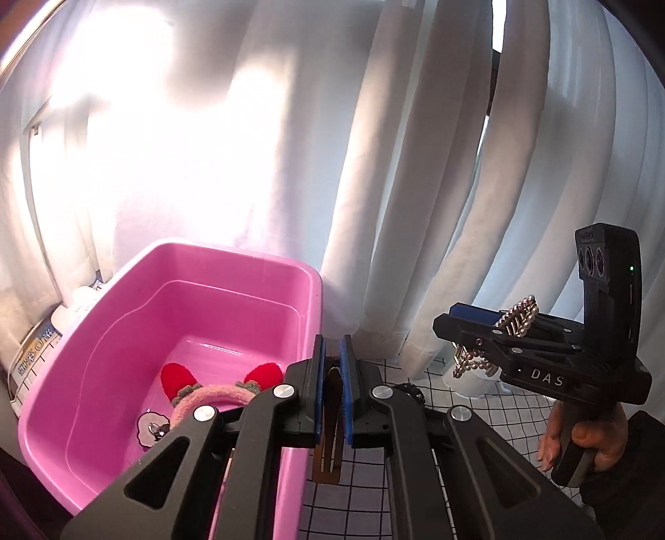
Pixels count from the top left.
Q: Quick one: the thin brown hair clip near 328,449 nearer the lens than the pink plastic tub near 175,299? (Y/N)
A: Y
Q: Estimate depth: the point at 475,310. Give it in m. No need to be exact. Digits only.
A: 0.19
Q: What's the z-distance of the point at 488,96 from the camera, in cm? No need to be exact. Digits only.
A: 21
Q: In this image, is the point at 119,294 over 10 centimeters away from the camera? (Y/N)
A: Y
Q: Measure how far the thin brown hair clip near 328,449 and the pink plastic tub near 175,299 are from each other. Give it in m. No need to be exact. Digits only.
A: 0.35
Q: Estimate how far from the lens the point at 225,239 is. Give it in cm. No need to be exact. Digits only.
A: 34
